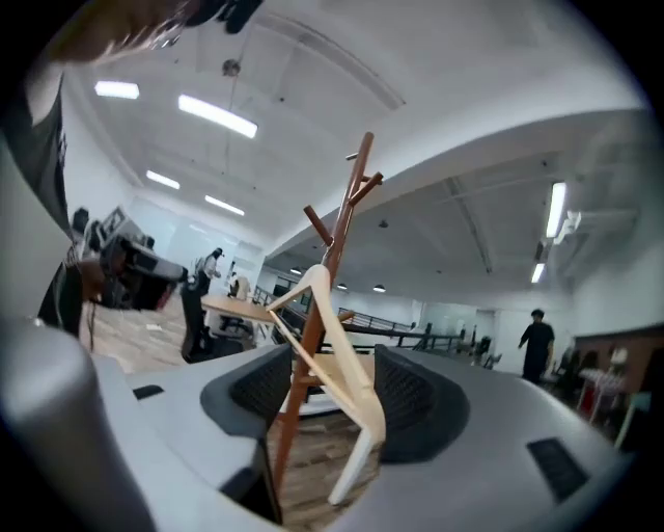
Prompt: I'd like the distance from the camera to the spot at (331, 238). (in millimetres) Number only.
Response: 316

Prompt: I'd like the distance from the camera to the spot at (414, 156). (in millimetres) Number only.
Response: 881

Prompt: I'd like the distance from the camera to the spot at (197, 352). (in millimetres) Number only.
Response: 978

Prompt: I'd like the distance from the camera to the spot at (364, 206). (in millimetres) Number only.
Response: 1458

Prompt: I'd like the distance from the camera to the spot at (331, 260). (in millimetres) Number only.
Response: 313

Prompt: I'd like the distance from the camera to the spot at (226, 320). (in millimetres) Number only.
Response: 1581

